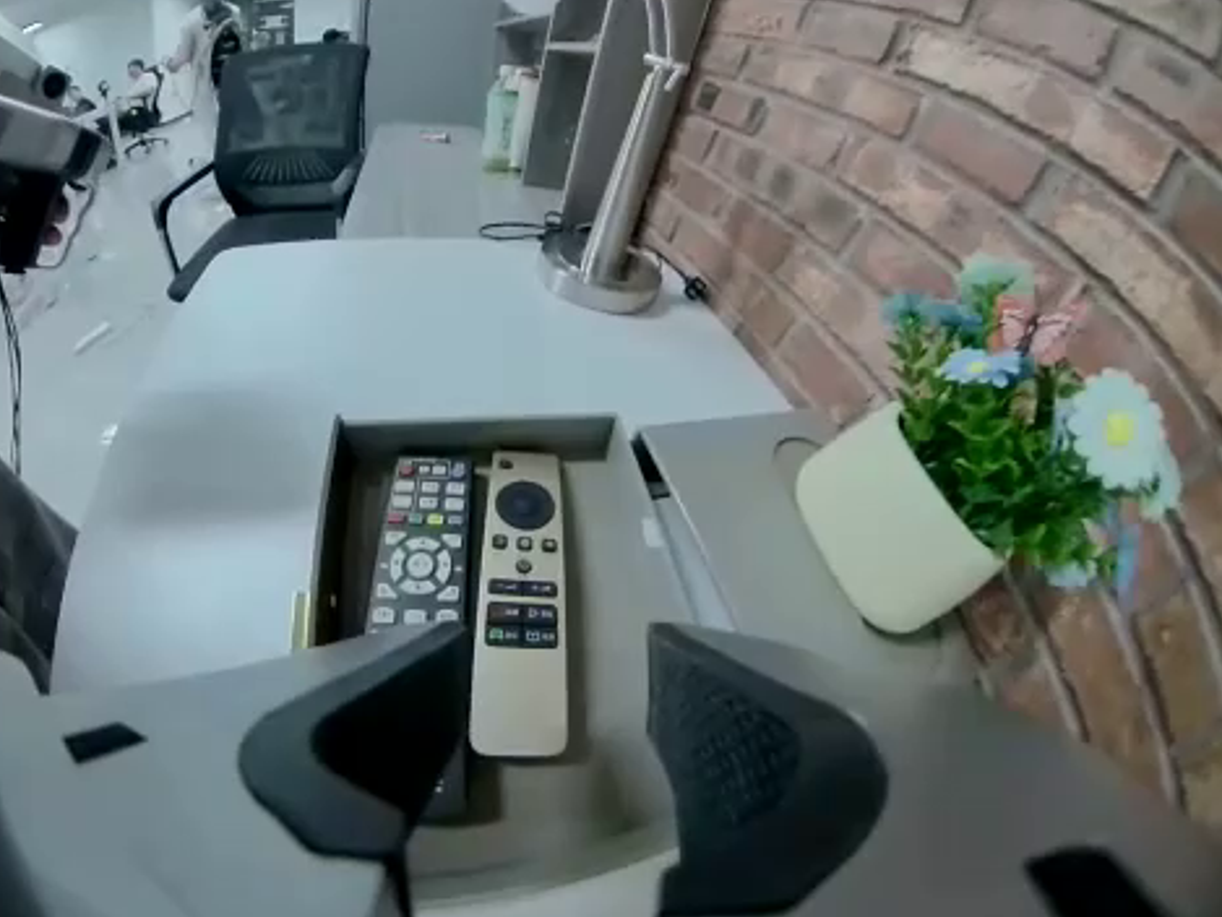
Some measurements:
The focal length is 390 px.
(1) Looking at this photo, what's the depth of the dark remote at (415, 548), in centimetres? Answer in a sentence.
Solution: The camera is separated from the dark remote at (415, 548) by 19.1 cm.
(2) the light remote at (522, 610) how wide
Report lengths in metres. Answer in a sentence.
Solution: To fit around the light remote at (522, 610), the fingers should spread 0.042 m.
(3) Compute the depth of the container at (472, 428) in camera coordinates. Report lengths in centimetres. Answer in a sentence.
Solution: Relative to the camera, the container at (472, 428) sits at a depth of 23.7 cm.
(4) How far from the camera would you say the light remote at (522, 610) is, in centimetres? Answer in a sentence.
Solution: The camera sees the light remote at (522, 610) at a depth of 18.0 cm.
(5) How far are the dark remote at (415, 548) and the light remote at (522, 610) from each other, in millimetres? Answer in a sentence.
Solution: Between the dark remote at (415, 548) and the light remote at (522, 610), the distance is 62 mm.
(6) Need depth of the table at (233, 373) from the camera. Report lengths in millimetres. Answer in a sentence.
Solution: In camera coordinates, the table at (233, 373) has a depth of 264 mm.
